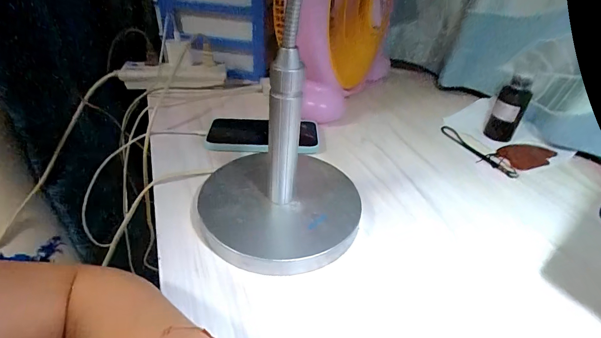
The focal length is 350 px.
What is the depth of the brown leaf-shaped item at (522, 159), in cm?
52.9
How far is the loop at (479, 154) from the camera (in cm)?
53.3
